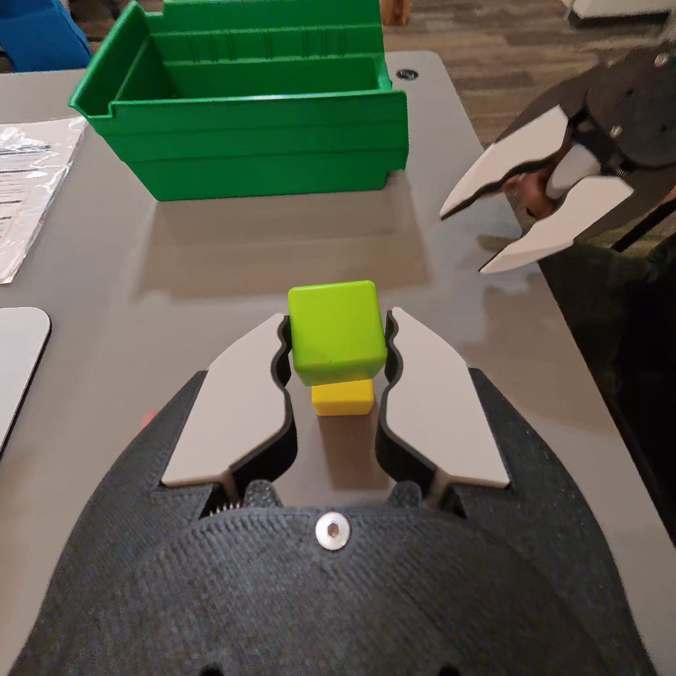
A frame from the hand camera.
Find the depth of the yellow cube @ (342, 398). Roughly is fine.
19 centimeters.
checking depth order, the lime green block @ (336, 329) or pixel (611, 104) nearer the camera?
The lime green block @ (336, 329).
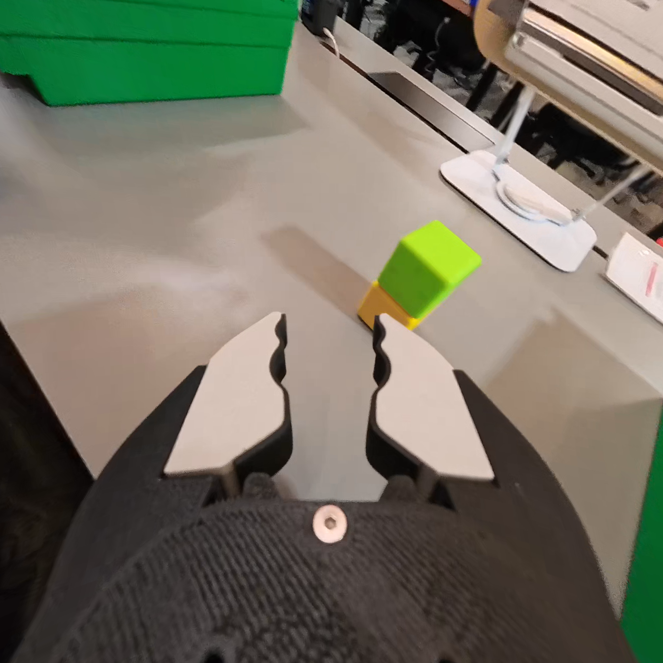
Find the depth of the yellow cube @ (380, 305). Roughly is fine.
20 centimeters.
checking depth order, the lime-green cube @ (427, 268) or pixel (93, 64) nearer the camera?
The lime-green cube @ (427, 268).
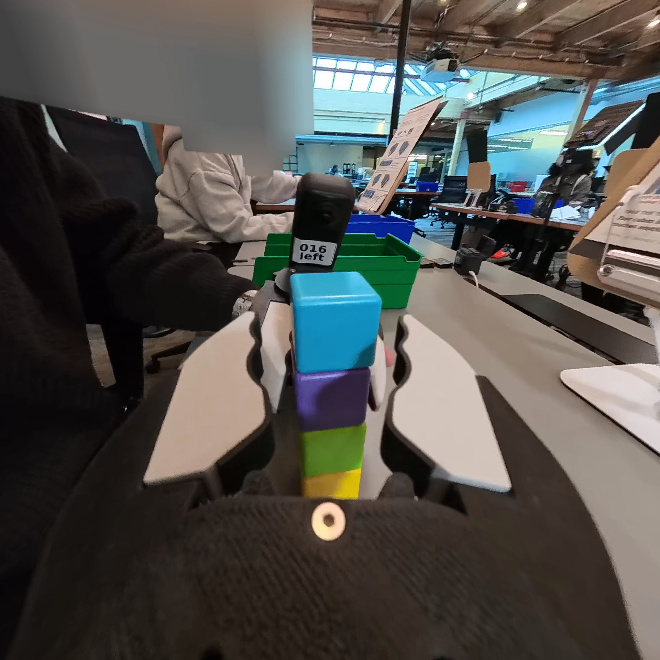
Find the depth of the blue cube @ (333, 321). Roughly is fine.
12 centimeters.
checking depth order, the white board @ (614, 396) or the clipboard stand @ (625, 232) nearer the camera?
The clipboard stand.
